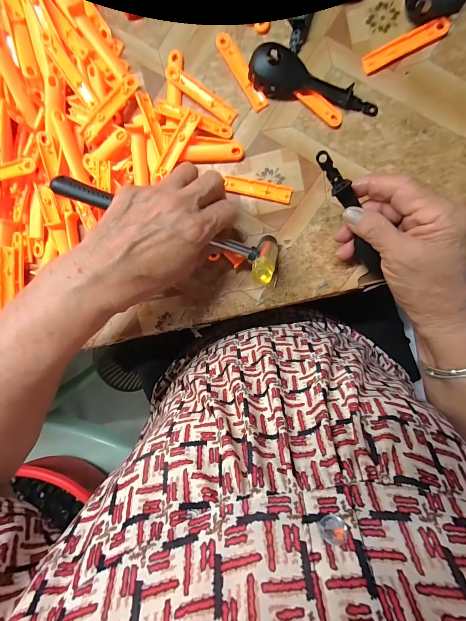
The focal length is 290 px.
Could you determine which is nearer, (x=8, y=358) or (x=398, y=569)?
(x=398, y=569)

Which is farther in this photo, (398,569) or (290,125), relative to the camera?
(290,125)

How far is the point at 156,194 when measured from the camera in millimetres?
215

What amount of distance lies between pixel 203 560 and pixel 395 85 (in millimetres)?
394

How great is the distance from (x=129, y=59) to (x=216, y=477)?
14.90 inches

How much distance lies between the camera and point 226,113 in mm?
279

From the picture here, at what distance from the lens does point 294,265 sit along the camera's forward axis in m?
0.291

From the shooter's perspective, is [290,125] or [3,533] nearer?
[3,533]

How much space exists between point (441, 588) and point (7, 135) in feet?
1.470

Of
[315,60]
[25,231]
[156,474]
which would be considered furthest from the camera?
[25,231]

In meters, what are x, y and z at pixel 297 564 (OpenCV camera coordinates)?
(0.030, 0.120, 0.134)

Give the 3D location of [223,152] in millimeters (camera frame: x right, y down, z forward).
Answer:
(-9, -154, 279)

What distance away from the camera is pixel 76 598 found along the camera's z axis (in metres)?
0.144

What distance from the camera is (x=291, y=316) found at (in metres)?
0.398

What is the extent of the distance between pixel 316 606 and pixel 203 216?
230 mm

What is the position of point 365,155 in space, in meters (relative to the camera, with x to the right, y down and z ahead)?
(0.127, -0.149, 0.275)

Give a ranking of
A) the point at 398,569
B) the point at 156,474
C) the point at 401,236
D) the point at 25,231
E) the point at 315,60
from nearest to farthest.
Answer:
the point at 398,569
the point at 156,474
the point at 401,236
the point at 315,60
the point at 25,231

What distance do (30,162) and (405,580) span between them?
1.324 feet

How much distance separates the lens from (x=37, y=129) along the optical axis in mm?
281

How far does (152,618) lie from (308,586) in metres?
0.072

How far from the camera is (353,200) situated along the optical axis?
0.237 m

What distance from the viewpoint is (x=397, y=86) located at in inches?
10.48

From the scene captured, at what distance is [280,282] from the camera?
0.293m
